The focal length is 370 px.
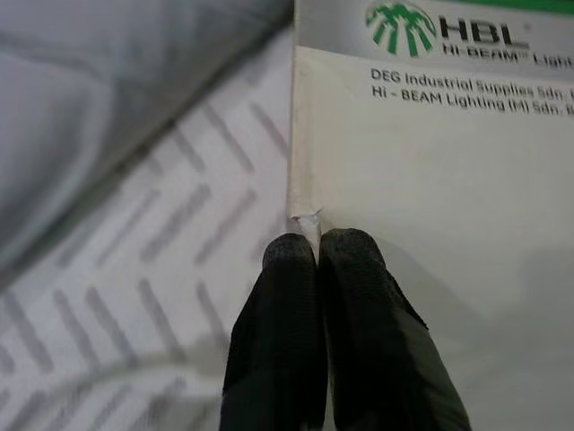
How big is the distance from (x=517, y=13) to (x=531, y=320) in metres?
0.110

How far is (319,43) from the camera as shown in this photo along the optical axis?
130 mm

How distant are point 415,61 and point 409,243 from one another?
66mm

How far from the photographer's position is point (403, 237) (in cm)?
11.2

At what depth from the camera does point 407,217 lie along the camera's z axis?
0.114 metres

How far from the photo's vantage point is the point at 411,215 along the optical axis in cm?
11.4

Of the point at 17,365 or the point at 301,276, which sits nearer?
the point at 301,276

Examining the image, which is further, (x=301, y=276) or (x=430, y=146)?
(x=430, y=146)

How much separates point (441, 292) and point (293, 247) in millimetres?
51

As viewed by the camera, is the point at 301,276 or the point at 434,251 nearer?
the point at 301,276

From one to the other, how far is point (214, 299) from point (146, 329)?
29 millimetres

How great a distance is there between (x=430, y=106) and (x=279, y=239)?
2.83 inches

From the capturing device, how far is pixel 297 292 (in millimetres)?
67

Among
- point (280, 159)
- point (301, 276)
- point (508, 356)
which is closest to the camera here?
point (301, 276)

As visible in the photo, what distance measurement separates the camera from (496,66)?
130 mm

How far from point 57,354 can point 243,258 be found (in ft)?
0.270

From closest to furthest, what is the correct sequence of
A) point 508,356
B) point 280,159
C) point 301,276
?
1. point 301,276
2. point 508,356
3. point 280,159

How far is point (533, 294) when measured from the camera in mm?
107

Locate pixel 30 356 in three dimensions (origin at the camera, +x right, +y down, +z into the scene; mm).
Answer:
(-101, 55, 140)

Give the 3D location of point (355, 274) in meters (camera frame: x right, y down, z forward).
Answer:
(0.013, 0.012, 0.071)

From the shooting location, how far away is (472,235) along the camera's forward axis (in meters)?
0.112

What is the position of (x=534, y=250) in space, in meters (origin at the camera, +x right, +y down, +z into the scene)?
(0.075, 0.011, 0.111)

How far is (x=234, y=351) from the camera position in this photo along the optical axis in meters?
0.066
